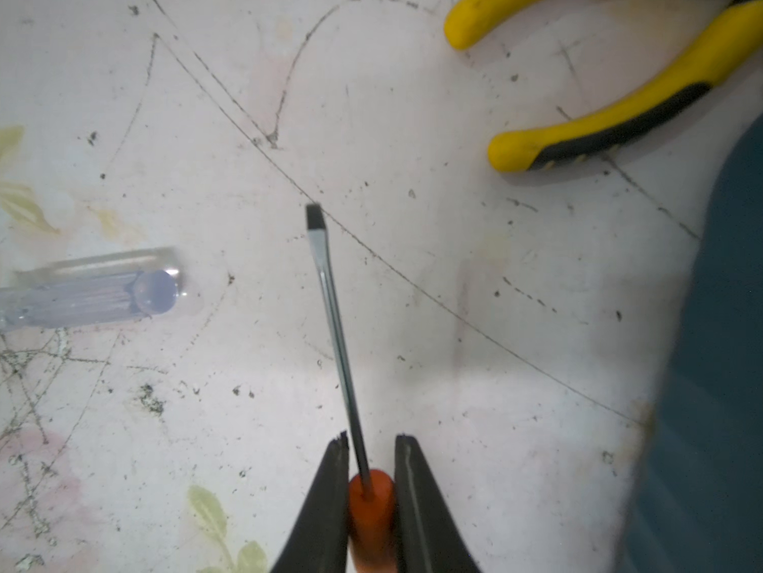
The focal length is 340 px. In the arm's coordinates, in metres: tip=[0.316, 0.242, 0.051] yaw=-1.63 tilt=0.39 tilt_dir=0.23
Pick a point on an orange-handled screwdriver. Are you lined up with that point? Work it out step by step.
Orange-handled screwdriver: at (369, 497)
Spot straight below the gripper: (381, 395)
Error right in the image ≈ 0.003 m
Error up in the image ≈ 0.008 m, ignoring height (the point only appears below the landing spot because of the viewpoint)
Image right, in the arm's axes = (cos(yaw), sin(yaw)) = (cos(-1.63), sin(-1.63)) = (-0.059, -0.998)
Image up, in the arm's axes = (-sin(yaw), cos(yaw)) = (0.998, -0.059)
Move = error right × image right + error up × image up = 0.003 × (-0.059, -0.998) + 0.008 × (0.998, -0.059) = (0.008, -0.003) m
New position = tip + move = (0.316, 0.242) + (0.008, -0.003) = (0.324, 0.239) m
Distance to move = √(0.008² + (-0.003)²) = 0.009 m
Lined up (within 0.02 m)? 0.009 < 0.02, so yes
